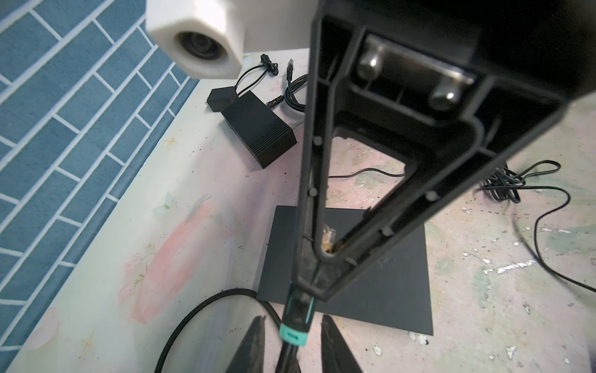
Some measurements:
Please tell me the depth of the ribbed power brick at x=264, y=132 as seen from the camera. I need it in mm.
321 millimetres, roughly.
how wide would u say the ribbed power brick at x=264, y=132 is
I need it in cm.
6.6 centimetres, roughly.
